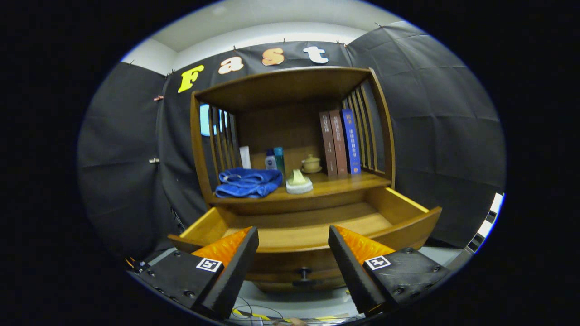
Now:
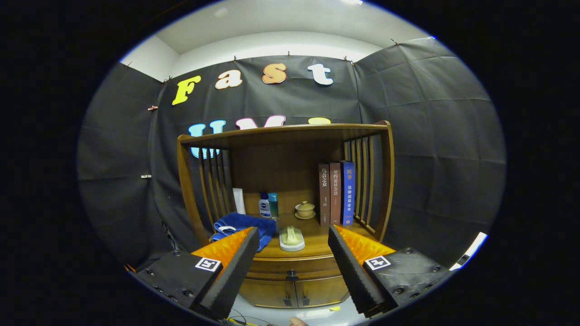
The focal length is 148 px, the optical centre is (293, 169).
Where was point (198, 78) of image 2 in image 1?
[201, 67]
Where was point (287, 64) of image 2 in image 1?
[284, 48]
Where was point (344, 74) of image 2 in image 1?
[338, 54]
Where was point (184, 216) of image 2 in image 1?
[193, 197]
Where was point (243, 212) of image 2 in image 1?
[249, 167]
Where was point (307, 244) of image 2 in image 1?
[316, 187]
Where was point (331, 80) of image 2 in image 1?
[326, 59]
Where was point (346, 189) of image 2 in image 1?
[348, 134]
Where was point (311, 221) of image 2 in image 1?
[318, 174]
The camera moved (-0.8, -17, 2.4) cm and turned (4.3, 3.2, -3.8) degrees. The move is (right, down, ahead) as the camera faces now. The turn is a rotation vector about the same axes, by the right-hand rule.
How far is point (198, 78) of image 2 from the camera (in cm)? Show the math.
Same point in image 1: (201, 67)
Lens distortion: too large to triangulate
Depth by eye ≈ 90.7 cm
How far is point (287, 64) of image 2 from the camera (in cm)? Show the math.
Same point in image 1: (284, 48)
Lens distortion: too large to triangulate
Depth by eye ≈ 101.9 cm
